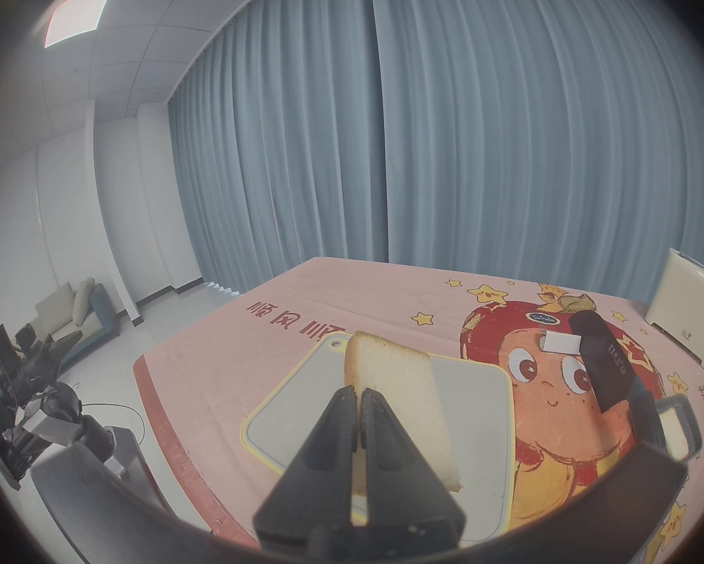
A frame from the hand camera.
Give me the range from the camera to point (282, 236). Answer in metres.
1.461m.
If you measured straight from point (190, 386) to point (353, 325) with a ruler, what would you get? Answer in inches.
10.3in.
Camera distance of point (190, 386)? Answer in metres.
0.223m.
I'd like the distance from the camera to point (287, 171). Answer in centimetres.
117.7cm.
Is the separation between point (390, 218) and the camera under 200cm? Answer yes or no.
Yes.
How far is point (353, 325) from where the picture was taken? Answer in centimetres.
32.5cm.
